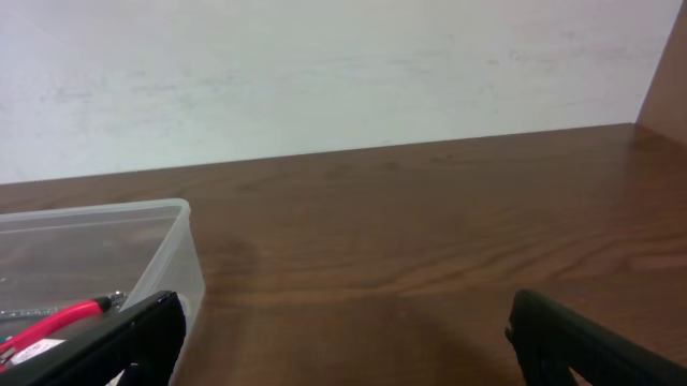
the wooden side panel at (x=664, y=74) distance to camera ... 56.9cm
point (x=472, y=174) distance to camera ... 51.2cm
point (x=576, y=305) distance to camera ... 29.6cm
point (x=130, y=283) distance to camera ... 36.6cm
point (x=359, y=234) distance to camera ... 41.1cm
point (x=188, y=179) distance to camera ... 57.9cm
